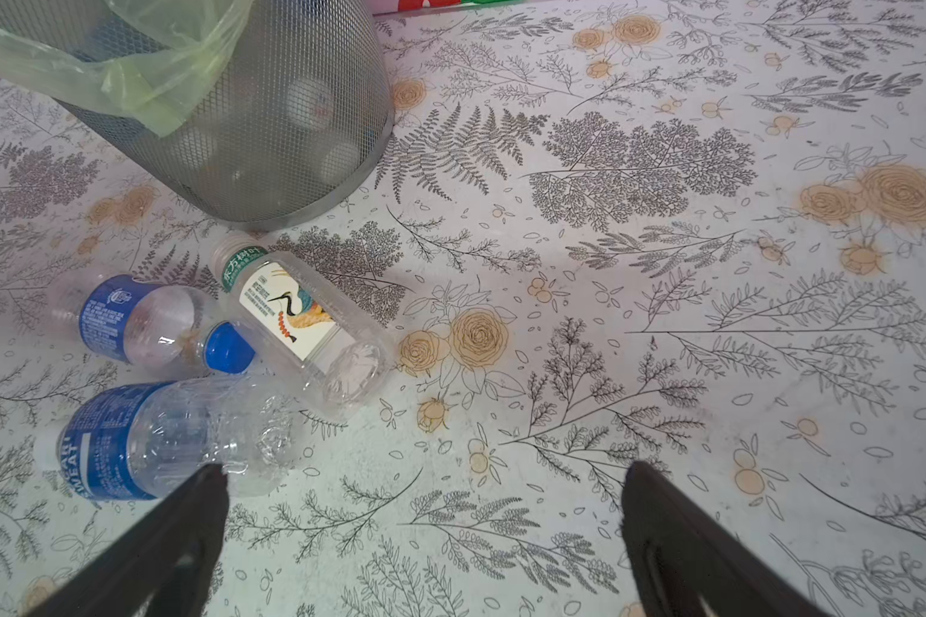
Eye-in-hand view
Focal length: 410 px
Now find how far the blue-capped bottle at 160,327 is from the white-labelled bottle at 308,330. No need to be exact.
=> Roughly 121 mm in a straight line.
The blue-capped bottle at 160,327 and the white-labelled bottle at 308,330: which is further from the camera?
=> The blue-capped bottle is deeper.
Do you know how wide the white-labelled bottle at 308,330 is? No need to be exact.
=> Best guess: 58 mm.
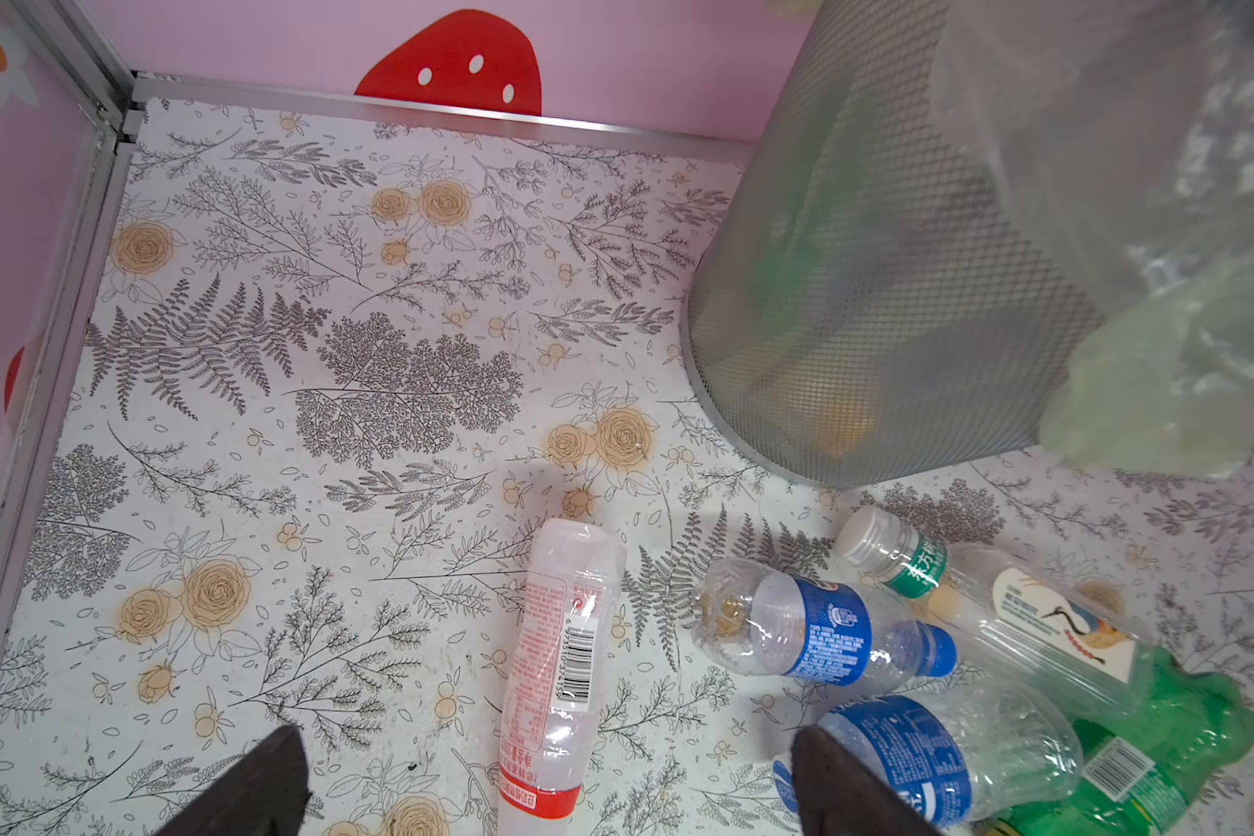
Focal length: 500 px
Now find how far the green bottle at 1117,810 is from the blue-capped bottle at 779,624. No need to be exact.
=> Roughly 213 mm in a straight line.
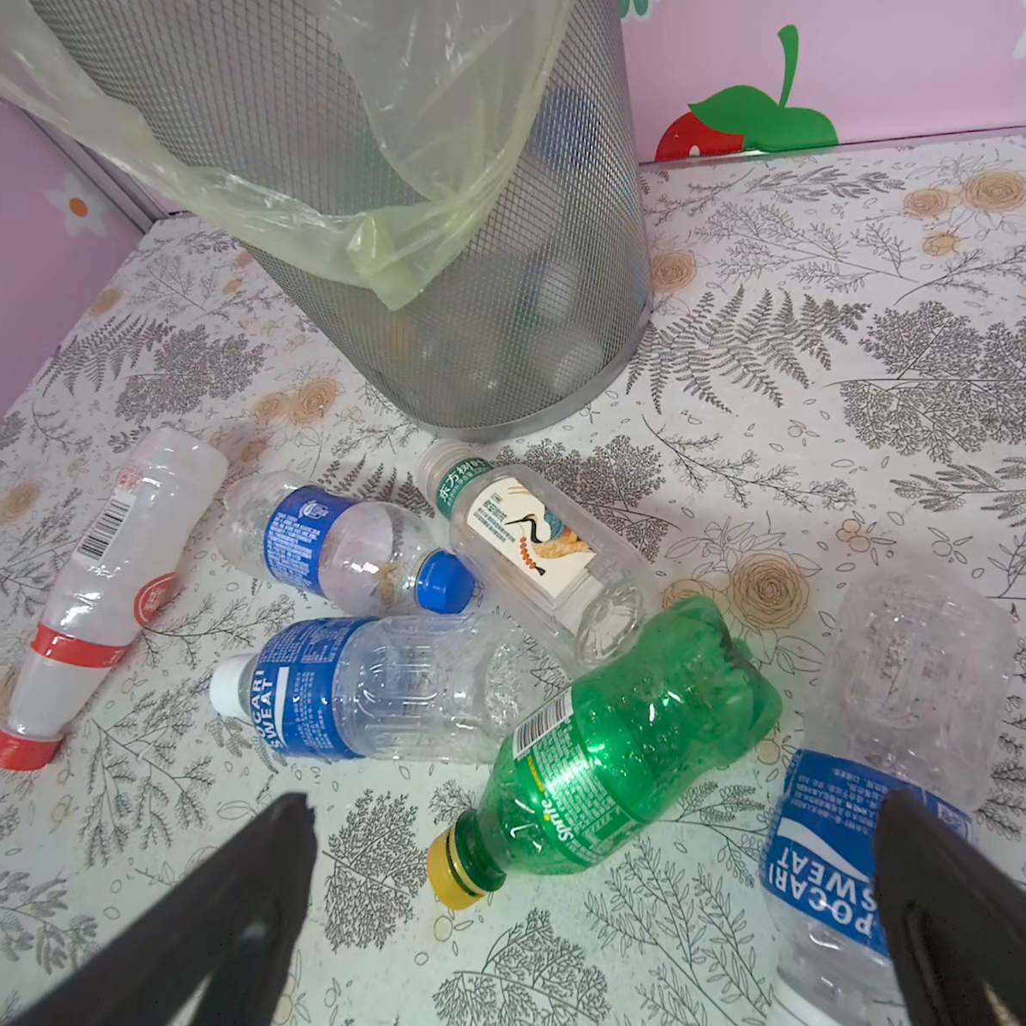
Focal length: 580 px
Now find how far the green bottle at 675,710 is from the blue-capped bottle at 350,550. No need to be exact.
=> Roughly 191 mm in a straight line.
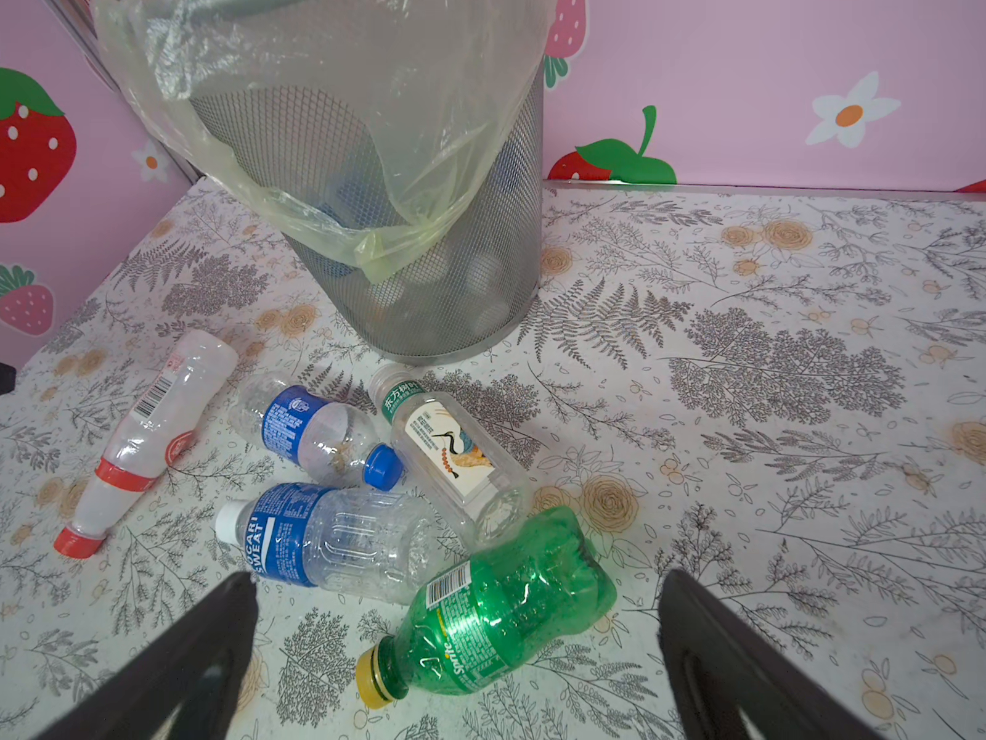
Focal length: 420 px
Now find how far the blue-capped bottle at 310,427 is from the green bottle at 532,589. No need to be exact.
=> Roughly 195 mm in a straight line.
